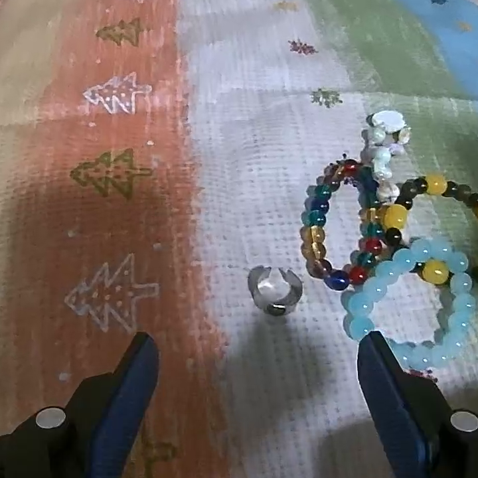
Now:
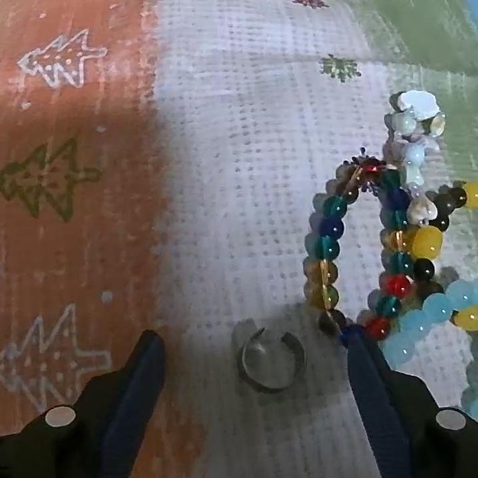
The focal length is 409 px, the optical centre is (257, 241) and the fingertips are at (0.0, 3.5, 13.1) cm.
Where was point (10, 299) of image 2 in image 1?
[83, 251]
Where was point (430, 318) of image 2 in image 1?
[398, 266]
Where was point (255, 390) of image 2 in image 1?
[265, 312]
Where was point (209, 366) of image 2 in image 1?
[230, 294]
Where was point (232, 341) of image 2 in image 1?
[247, 280]
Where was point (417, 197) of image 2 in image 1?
[383, 181]
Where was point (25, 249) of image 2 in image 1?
[96, 218]
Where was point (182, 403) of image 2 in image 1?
[211, 318]
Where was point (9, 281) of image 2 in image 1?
[83, 239]
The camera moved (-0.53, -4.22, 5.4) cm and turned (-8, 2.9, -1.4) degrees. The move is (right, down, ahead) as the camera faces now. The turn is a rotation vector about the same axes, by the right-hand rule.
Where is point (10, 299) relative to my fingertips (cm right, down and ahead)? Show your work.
Match in image 1: (83, 251)
Lens distortion: too large to triangulate
Depth: about 12.2 cm
Right of the camera: about -8.5 cm
Down from the camera: about 2.0 cm
Offset = (right, down, depth) - fingertips = (-8.5, 2.0, 12.2) - (0.0, 3.5, 13.1) = (-8.5, -1.5, -0.9) cm
Between the fingers? no
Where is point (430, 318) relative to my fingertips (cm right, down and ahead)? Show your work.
Match in image 1: (398, 266)
Lens distortion: significant, but it mostly cancels in the depth
Corrected for the turn = (398, 266) rotated by (8, -2.9, 1.4) degrees = (375, 212)
Disparity in y = 212 - 318 = -106 px
Pixels from centre = 212 - 241 = -29 px
Depth = (focal length * move down - pixels from centre * move ahead) / disparity = (409 * (-4.22) - (-29) * 5.4) / (-106) = (-1725.98 - (-156.6)) / (-106) = -1569.38 / (-106) = 14.8 cm
Right of the camera: about 6.8 cm
Down from the camera: about 3.0 cm
Offset = (right, down, depth) - fingertips = (6.8, 3.0, 14.8) - (0.0, 3.5, 13.1) = (6.8, -0.5, 1.7) cm
Between the fingers? no
